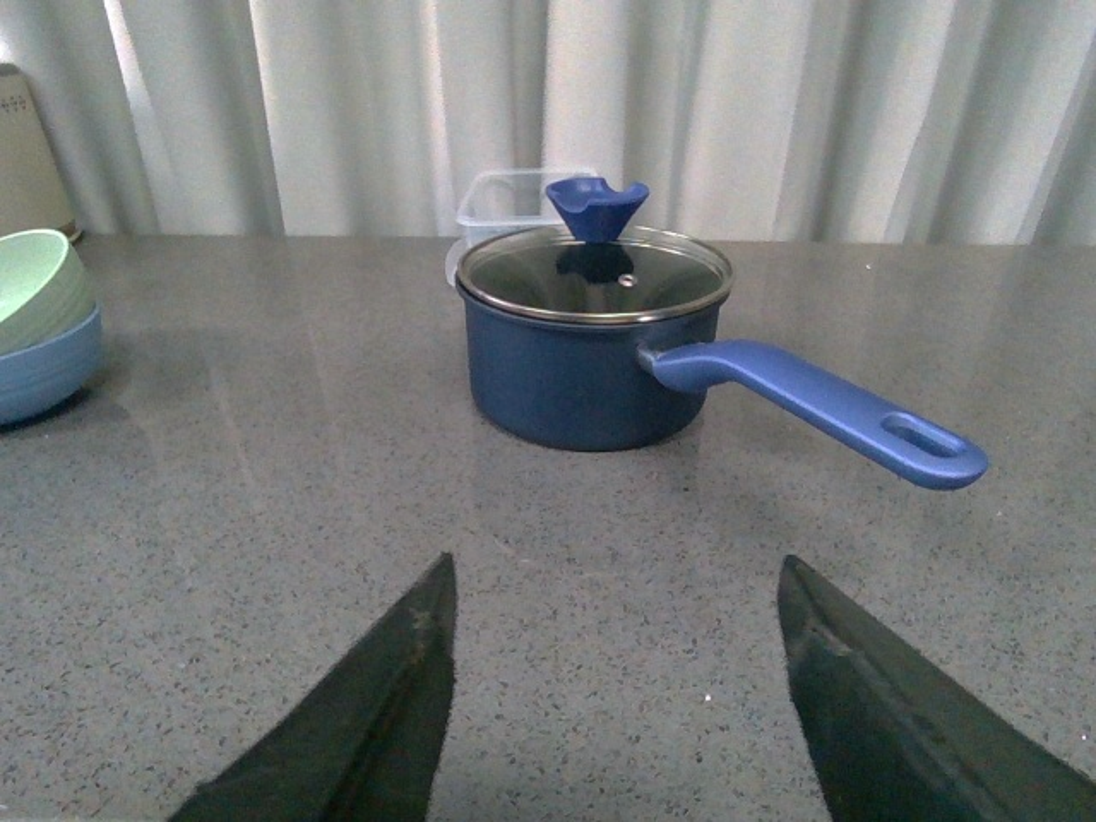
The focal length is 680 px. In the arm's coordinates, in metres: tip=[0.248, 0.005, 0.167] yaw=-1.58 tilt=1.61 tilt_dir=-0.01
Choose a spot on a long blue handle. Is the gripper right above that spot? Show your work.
Long blue handle: at (822, 410)
Going straight down, the gripper lands: below the picture
Error right in the picture ≈ 0.096 m
Error up in the picture ≈ 0.160 m
Picture right, in the arm's axes = (cos(yaw), sin(yaw)) = (cos(-1.58), sin(-1.58)) = (-0.009, -1.000)
Picture up, in the arm's axes = (-sin(yaw), cos(yaw)) = (1.000, -0.009)
Move = error right * picture right + error up * picture up = 0.096 * (-0.009, -1.000) + 0.160 * (1.000, -0.009) = (0.159, -0.097) m
New position = tip + move = (0.248, 0.005) + (0.159, -0.097) = (0.407, -0.092) m
Distance to move = sqrt(0.159^2 + (-0.097)^2) = 0.186 m
Lined up (within 0.02 m)? 0.186 >= 0.02, so no
